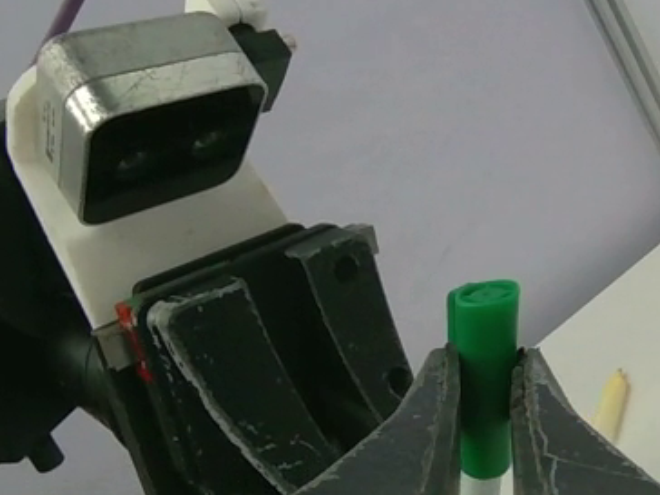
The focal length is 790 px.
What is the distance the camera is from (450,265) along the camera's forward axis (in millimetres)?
873

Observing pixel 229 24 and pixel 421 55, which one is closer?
pixel 229 24

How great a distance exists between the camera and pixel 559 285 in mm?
907

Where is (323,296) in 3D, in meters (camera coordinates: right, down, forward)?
(-0.001, 0.012, 0.201)

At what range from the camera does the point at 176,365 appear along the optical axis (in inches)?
7.41

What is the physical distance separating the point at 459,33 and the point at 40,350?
65.5 cm

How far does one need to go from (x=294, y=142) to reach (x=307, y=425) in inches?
25.55

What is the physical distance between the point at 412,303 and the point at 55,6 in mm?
440

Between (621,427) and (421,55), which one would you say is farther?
(421,55)

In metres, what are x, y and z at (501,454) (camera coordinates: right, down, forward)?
(0.032, 0.039, 0.144)

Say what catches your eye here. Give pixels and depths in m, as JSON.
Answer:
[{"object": "green cap", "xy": [483, 354], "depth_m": 0.135}]

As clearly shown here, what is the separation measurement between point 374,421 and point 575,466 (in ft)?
0.38

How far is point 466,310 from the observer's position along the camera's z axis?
0.13 metres

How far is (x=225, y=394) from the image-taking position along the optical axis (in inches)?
7.29

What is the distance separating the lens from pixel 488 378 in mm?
136

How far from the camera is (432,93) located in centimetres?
84.5

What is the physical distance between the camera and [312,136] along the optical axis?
82.4cm

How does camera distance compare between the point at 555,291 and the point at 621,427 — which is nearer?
the point at 621,427
